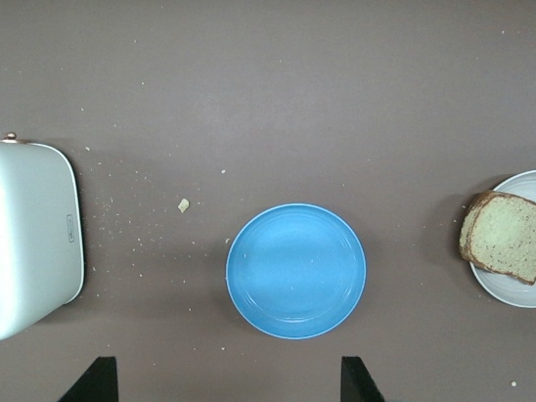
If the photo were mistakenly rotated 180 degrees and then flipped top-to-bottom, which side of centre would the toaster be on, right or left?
Right
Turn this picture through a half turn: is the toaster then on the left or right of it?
Right
